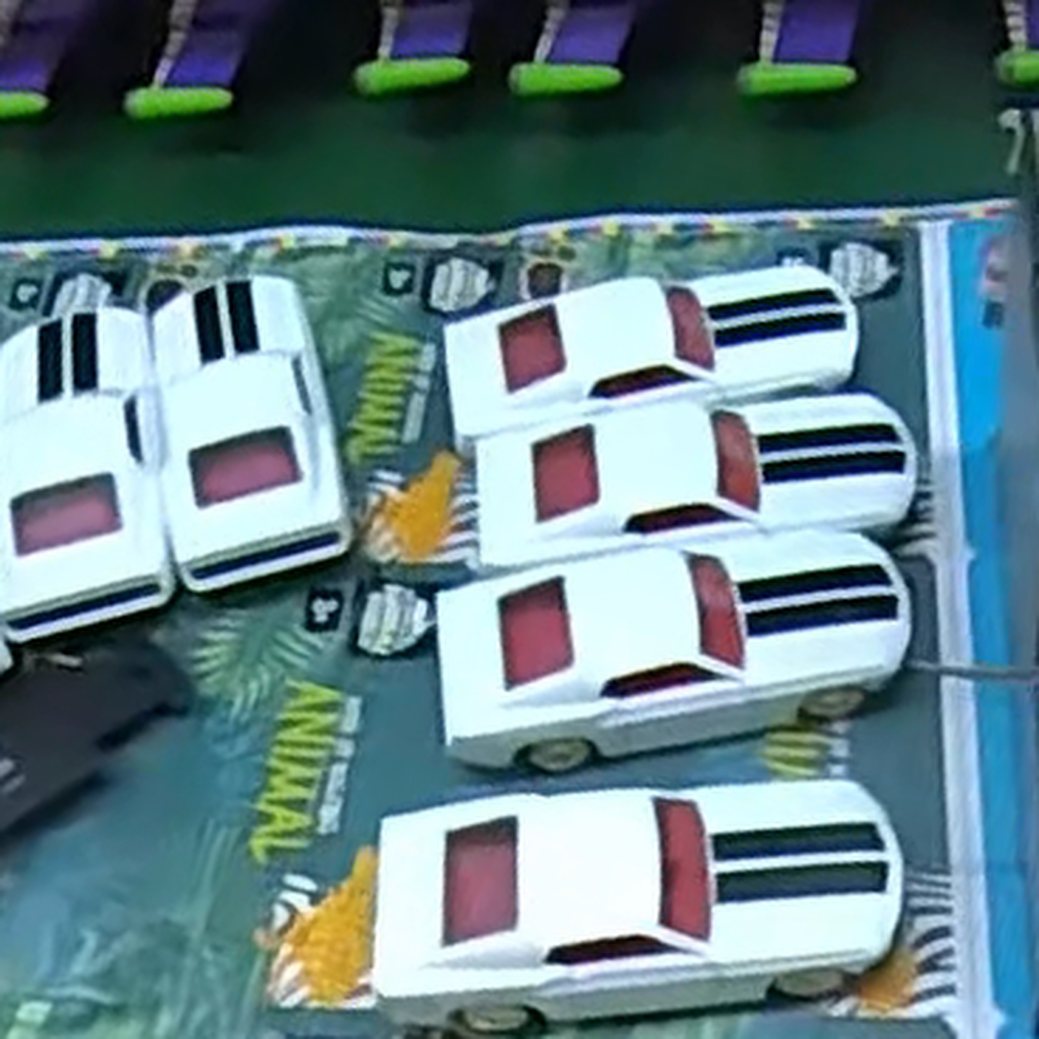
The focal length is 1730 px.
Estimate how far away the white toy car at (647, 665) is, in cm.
48.3
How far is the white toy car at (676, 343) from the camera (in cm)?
55.3
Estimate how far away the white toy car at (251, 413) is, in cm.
55.5
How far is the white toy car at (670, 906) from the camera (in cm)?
43.4
